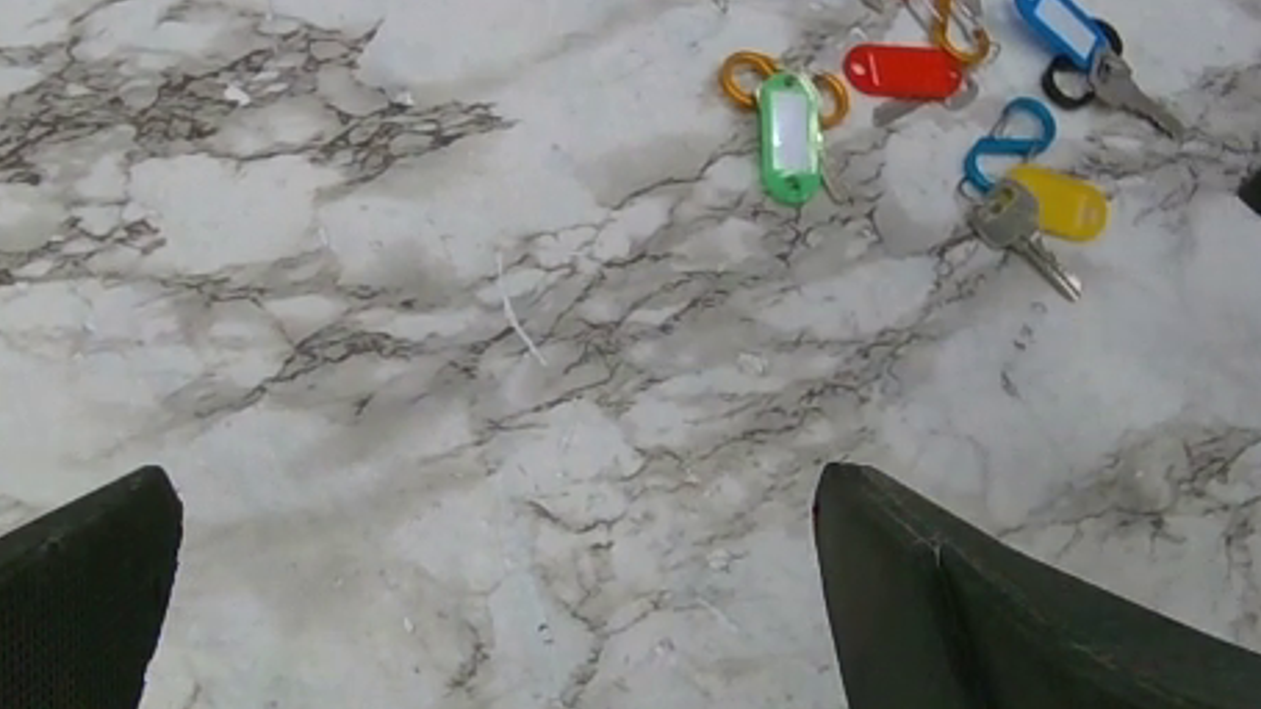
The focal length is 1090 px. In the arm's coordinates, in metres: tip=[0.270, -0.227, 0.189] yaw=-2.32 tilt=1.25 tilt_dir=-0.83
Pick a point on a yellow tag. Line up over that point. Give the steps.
Yellow tag: pixel (1073, 209)
Where the gripper would land: (384, 641)
Error right in the picture: about 0.254 m
Error up in the picture: about 0.163 m
Picture right, in the arm's axes = (cos(yaw), sin(yaw)) = (cos(-2.32), sin(-2.32)) = (-0.681, -0.732)
Picture up, in the arm's axes = (-sin(yaw), cos(yaw)) = (0.732, -0.681)
Move = error right * picture right + error up * picture up = 0.254 * (-0.681, -0.732) + 0.163 * (0.732, -0.681) = (-0.054, -0.297) m
Goal = tip + move = (0.270, -0.227) + (-0.054, -0.297) = (0.216, -0.524) m
Length of the move = sqrt((-0.054)^2 + (-0.297)^2) = 0.302 m
Lined up before moving (within 0.02 m)? 0.302 >= 0.02, so no
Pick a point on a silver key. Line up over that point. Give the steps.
Silver key: pixel (1004, 217)
Where the gripper would land: (384, 641)
Error right in the picture: about 0.224 m
Error up in the picture: about 0.156 m
Picture right, in the arm's axes = (cos(yaw), sin(yaw)) = (cos(-2.32), sin(-2.32)) = (-0.681, -0.732)
Picture up, in the arm's axes = (-sin(yaw), cos(yaw)) = (0.732, -0.681)
Move = error right * picture right + error up * picture up = 0.224 * (-0.681, -0.732) + 0.156 * (0.732, -0.681) = (-0.038, -0.270) m
Goal = tip + move = (0.270, -0.227) + (-0.038, -0.270) = (0.232, -0.497) m
Length of the move = sqrt((-0.038)^2 + (-0.270)^2) = 0.273 m
Lined up before moving (within 0.02 m)? 0.273 >= 0.02, so no
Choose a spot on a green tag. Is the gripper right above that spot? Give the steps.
Green tag: pixel (791, 131)
Where the gripper would land: (384, 641)
Error right in the picture: about 0.141 m
Error up in the picture: about 0.185 m
Picture right, in the arm's axes = (cos(yaw), sin(yaw)) = (cos(-2.32), sin(-2.32)) = (-0.681, -0.732)
Picture up, in the arm's axes = (-sin(yaw), cos(yaw)) = (0.732, -0.681)
Move = error right * picture right + error up * picture up = 0.141 * (-0.681, -0.732) + 0.185 * (0.732, -0.681) = (0.039, -0.229) m
Goal = tip + move = (0.270, -0.227) + (0.039, -0.229) = (0.309, -0.456) m
Length of the move = sqrt(0.039^2 + (-0.229)^2) = 0.232 m
Lined up (within 0.02 m)? 0.232 >= 0.02, so no
